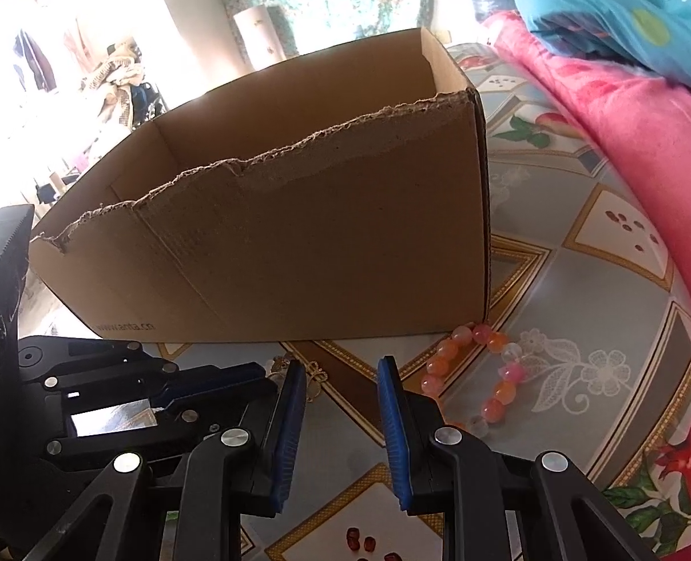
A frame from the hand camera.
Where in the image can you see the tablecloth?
590,367

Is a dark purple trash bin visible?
No.

